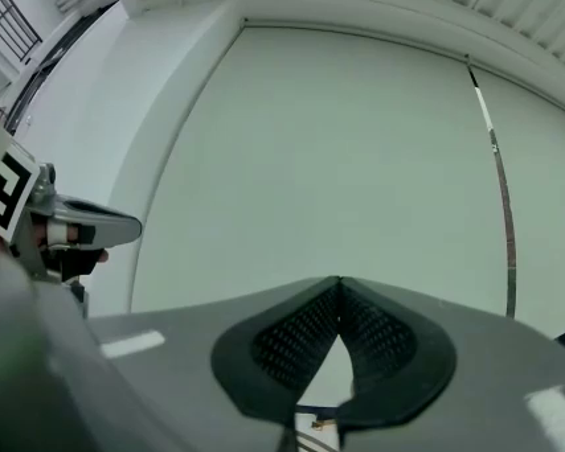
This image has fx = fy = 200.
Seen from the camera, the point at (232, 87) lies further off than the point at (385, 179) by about 193 millimetres.
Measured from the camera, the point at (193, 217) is 837 millimetres away.
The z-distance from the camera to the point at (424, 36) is 709 millimetres.
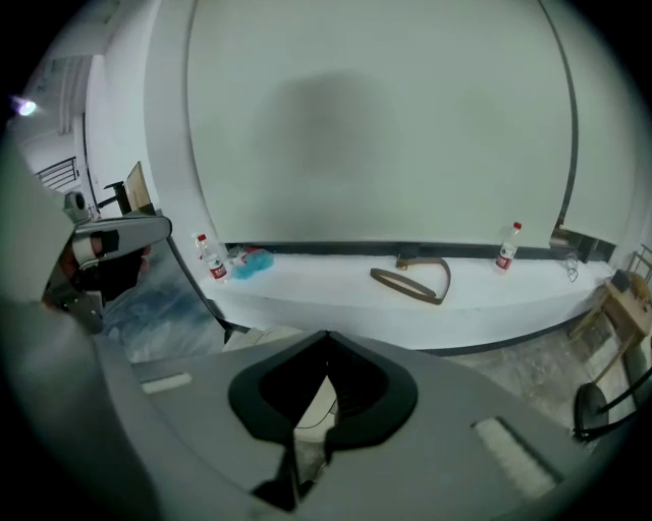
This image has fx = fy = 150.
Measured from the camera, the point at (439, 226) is 487 millimetres away.
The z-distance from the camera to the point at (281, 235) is 626 millimetres.
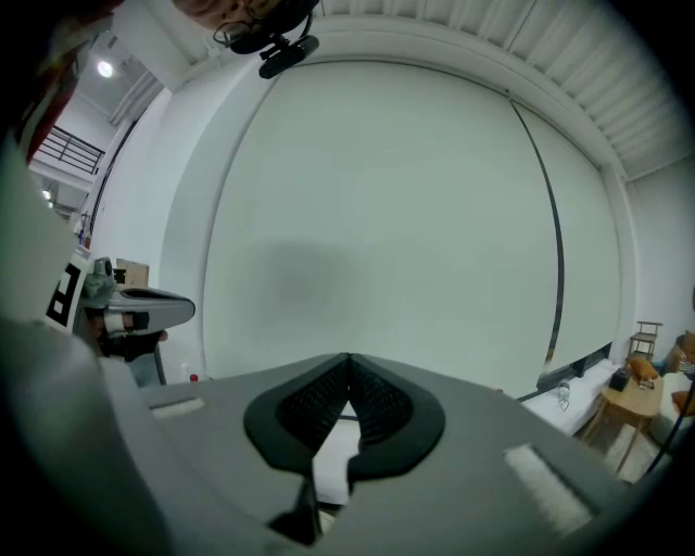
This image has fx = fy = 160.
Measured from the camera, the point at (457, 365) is 511 millimetres away.
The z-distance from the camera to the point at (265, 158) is 567 millimetres.
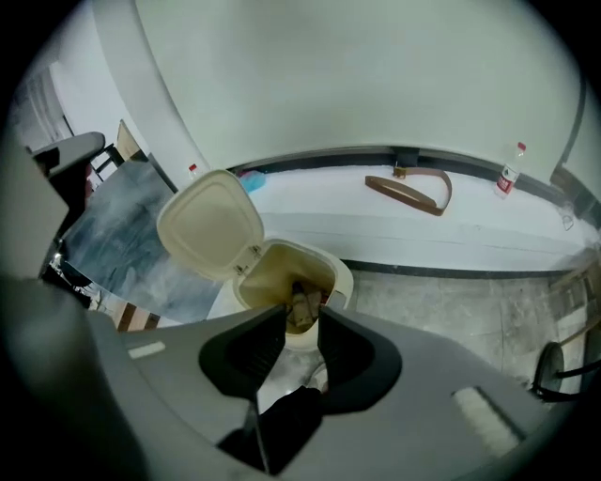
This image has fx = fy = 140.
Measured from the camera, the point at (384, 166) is 514 millimetres away.
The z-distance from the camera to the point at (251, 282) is 371 millimetres.
